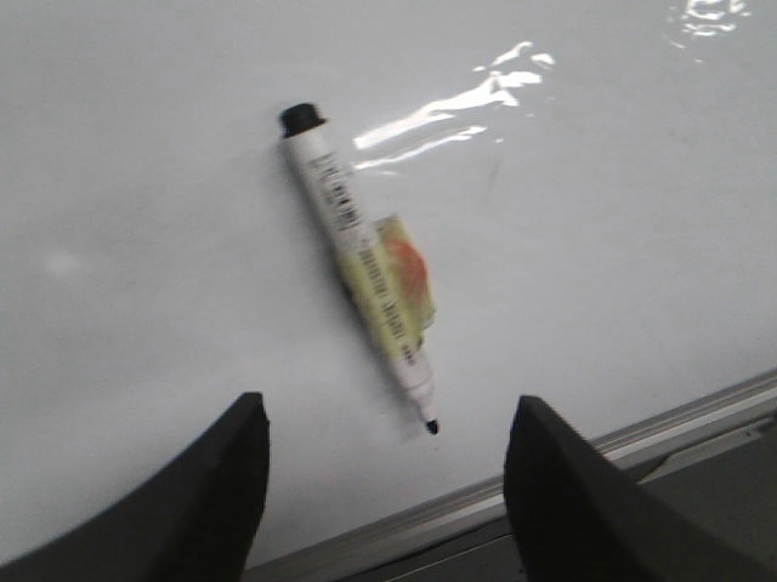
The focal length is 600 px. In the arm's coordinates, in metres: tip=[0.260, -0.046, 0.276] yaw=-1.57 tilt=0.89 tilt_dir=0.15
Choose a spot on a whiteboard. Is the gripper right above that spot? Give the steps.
Whiteboard: pixel (571, 154)
Going straight down, the gripper lands at: (443, 535)
Offset right in the image ≈ 0.058 m
Offset up in the image ≈ 0.119 m
Image right, in the arm's axes = (cos(yaw), sin(yaw)) = (cos(-1.57), sin(-1.57)) = (0.001, -1.000)
Image up, in the arm's axes = (-sin(yaw), cos(yaw)) = (1.000, 0.001)
Move = offset right × image right + offset up × image up = 0.058 × (0.001, -1.000) + 0.119 × (1.000, 0.001) = (0.119, -0.058) m
New position = tip + move = (0.260, -0.046) + (0.119, -0.058) = (0.379, -0.104) m
Distance to move = √(0.119² + (-0.058)²) = 0.132 m
Lined up (within 0.02 m)? 0.132 ≥ 0.02, so no
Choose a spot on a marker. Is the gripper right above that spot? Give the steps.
Marker: pixel (357, 245)
Going straight down, the gripper lands at: (443, 535)
Offset right in the image ≈ -0.018 m
Offset up in the image ≈ 0.073 m
Image right, in the arm's axes = (cos(yaw), sin(yaw)) = (cos(-1.57), sin(-1.57)) = (0.001, -1.000)
Image up, in the arm's axes = (-sin(yaw), cos(yaw)) = (1.000, 0.001)
Move = offset right × image right + offset up × image up = -0.018 × (0.001, -1.000) + 0.073 × (1.000, 0.001) = (0.073, 0.018) m
New position = tip + move = (0.260, -0.046) + (0.073, 0.018) = (0.333, -0.028) m
Distance to move = √(0.073² + 0.018²) = 0.075 m
Lined up (within 0.02 m)? 0.075 ≥ 0.02, so no
